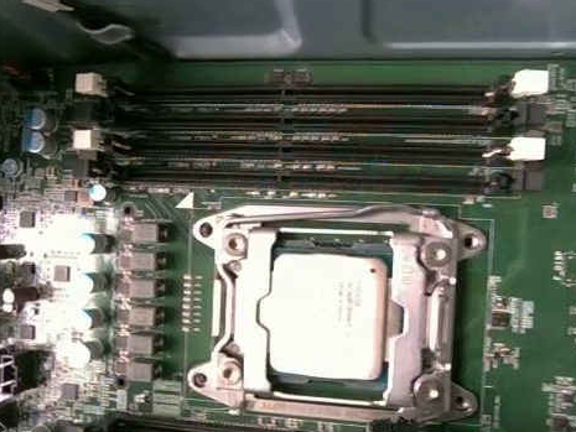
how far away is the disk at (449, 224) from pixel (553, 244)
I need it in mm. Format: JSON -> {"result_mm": null}
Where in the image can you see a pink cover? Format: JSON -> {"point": null}
Quick one: depth of pixel (94, 190) in mm? Format: JSON -> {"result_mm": 181}
Locate any silvery cpu cover and estimate the distance from the camera (mm). Format: JSON -> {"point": [238, 313], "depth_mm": 173}
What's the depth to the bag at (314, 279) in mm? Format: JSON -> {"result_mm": null}
